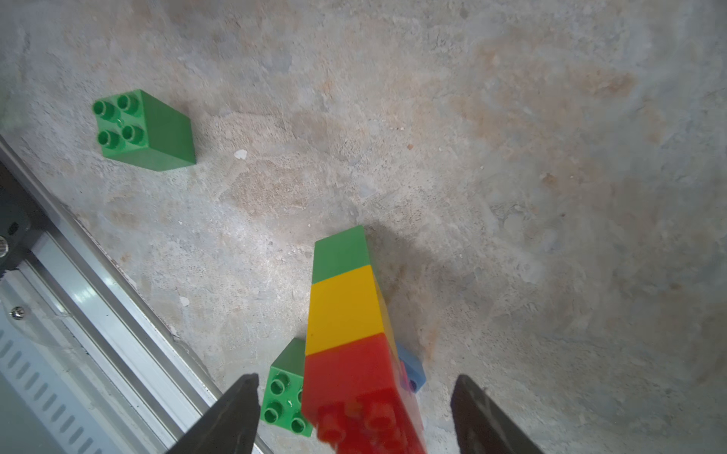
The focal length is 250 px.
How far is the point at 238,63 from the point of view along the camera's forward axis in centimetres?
18.1

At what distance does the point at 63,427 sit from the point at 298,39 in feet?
1.09

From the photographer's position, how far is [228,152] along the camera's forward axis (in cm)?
18.4

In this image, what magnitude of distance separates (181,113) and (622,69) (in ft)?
0.95

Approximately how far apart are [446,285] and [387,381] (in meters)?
0.10

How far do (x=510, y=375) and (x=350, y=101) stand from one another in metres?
0.20

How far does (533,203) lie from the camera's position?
16.2 centimetres

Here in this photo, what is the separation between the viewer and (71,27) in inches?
7.72

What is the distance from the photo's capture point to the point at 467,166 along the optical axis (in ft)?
0.54

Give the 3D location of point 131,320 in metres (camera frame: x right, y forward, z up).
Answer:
(-0.171, 0.196, -0.058)

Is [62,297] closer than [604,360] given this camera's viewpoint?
No

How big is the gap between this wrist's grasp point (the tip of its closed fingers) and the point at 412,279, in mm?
89

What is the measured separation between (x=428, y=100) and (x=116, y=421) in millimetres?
320

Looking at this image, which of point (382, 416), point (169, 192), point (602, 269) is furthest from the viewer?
point (169, 192)

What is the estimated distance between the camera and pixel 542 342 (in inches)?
6.44

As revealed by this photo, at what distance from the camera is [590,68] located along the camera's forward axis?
155 millimetres

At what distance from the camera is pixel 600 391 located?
161mm

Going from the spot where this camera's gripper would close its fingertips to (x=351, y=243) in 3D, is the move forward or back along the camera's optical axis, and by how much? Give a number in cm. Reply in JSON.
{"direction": "forward", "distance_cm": 5.8}

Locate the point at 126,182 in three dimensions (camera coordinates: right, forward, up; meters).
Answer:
(-0.174, 0.195, 0.041)

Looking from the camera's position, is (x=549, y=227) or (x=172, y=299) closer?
(x=549, y=227)

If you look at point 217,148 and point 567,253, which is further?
point 217,148

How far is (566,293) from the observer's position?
0.16 meters

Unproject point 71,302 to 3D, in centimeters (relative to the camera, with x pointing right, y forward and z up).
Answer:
(-22.5, 20.3, -4.7)

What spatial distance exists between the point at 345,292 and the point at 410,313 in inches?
2.84

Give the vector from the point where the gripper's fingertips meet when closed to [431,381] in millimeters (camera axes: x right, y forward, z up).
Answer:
(52, 77, -39)

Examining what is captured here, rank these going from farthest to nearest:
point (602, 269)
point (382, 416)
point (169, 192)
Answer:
point (169, 192)
point (602, 269)
point (382, 416)

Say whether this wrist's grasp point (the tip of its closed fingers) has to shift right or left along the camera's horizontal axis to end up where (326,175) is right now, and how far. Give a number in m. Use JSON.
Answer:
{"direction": "left", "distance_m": 0.020}
